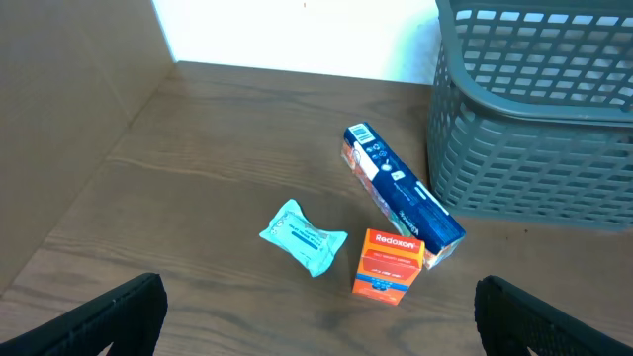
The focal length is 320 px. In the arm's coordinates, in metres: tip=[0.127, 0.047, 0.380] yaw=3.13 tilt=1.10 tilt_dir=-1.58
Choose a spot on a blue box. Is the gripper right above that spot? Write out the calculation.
Blue box: pixel (420, 219)
Going straight down, the gripper lands: below the image
Offset right in the image ≈ 0.149 m
Offset up in the image ≈ 0.205 m
Image right, in the arm's axes = (cos(yaw), sin(yaw)) = (cos(3.13), sin(3.13)) = (-1.000, 0.012)
Image up, in the arm's axes = (-sin(yaw), cos(yaw)) = (-0.012, -1.000)
Move = offset right · image right + offset up · image up = 0.149 · (-1.000, 0.012) + 0.205 · (-0.012, -1.000) = (-0.151, -0.203) m
Goal = tip + move = (0.127, 0.047) + (-0.151, -0.203) = (-0.024, -0.156) m
Distance to move = √((-0.151)² + (-0.203)²) = 0.253 m
Lined up (within 0.02 m)? 0.253 ≥ 0.02, so no
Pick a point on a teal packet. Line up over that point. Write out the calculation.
Teal packet: pixel (313, 243)
Going straight down, the gripper lands: below the image
Offset right in the image ≈ -0.009 m
Offset up in the image ≈ 0.182 m
Image right, in the arm's axes = (cos(yaw), sin(yaw)) = (cos(3.13), sin(3.13)) = (-1.000, 0.012)
Image up, in the arm's axes = (-sin(yaw), cos(yaw)) = (-0.012, -1.000)
Move = offset right · image right + offset up · image up = -0.009 · (-1.000, 0.012) + 0.182 · (-0.012, -1.000) = (0.007, -0.182) m
Goal = tip + move = (0.127, 0.047) + (0.007, -0.182) = (0.134, -0.135) m
Distance to move = √(0.007² + (-0.182)²) = 0.182 m
Lined up to begin with (within 0.02 m)? 0.182 ≥ 0.02, so no
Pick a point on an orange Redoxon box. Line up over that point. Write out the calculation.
Orange Redoxon box: pixel (392, 257)
Going straight down, the gripper lands: below the image
Offset right in the image ≈ 0.083 m
Offset up in the image ≈ 0.116 m
Image right, in the arm's axes = (cos(yaw), sin(yaw)) = (cos(3.13), sin(3.13)) = (-1.000, 0.012)
Image up, in the arm's axes = (-sin(yaw), cos(yaw)) = (-0.012, -1.000)
Move = offset right · image right + offset up · image up = 0.083 · (-1.000, 0.012) + 0.116 · (-0.012, -1.000) = (-0.084, -0.115) m
Goal = tip + move = (0.127, 0.047) + (-0.084, -0.115) = (0.043, -0.068) m
Distance to move = √((-0.084)² + (-0.115)²) = 0.142 m
Lined up to begin with (within 0.02 m)? 0.142 ≥ 0.02, so no
